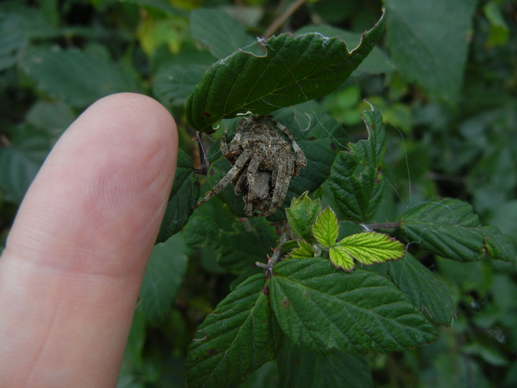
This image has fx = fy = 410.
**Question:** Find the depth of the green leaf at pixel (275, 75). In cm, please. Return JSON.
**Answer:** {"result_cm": 5.5}

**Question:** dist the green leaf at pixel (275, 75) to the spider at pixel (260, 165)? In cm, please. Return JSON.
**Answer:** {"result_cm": 2.2}

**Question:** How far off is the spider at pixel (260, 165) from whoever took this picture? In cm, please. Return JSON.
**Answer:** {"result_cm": 7.4}

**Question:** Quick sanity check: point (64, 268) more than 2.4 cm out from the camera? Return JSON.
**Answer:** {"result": true}

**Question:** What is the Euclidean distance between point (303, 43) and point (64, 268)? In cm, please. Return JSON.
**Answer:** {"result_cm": 4.4}

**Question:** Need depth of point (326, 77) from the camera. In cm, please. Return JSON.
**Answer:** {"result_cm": 5.5}

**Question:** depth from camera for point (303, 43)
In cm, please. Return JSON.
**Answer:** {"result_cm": 5.1}

